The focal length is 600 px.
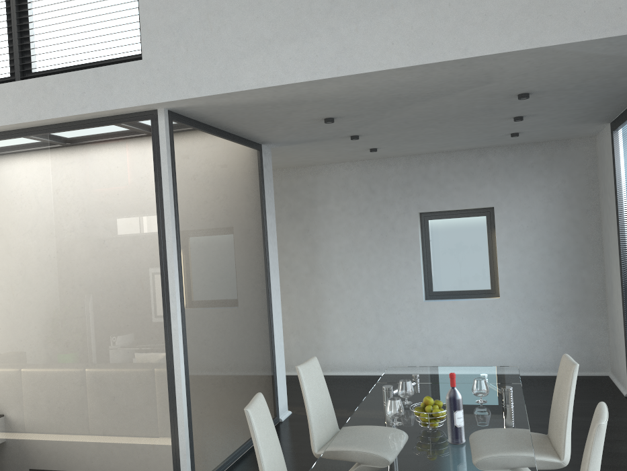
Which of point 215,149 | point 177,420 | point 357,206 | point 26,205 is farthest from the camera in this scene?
point 357,206

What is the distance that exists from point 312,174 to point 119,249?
12.6 ft

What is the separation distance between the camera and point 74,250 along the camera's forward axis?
14.2ft

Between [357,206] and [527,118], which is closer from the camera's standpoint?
[527,118]

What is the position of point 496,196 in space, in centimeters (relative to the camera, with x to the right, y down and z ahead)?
(217, -47, 705)

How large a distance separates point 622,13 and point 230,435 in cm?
393

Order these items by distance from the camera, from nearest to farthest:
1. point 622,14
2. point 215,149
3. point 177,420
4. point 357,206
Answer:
1. point 622,14
2. point 177,420
3. point 215,149
4. point 357,206

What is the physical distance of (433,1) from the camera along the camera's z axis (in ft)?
11.2

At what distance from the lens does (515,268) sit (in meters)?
7.00

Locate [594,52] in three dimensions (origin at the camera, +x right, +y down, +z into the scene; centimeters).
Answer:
(161, -105, 342)

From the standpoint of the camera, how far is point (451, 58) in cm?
339

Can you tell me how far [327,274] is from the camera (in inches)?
302

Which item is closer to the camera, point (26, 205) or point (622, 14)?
point (622, 14)

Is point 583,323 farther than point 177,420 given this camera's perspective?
Yes

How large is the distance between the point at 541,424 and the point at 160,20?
4.46 metres

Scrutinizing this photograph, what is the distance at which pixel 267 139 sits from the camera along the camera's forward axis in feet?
18.3

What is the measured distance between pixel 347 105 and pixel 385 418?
7.39 feet

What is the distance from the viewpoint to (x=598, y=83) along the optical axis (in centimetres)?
417

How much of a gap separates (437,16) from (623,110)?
2.72m

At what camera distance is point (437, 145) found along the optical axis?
659 cm

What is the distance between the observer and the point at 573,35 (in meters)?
3.20

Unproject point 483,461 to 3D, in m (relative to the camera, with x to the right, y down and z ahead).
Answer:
(0.73, 0.97, 2.54)

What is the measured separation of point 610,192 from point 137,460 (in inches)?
200
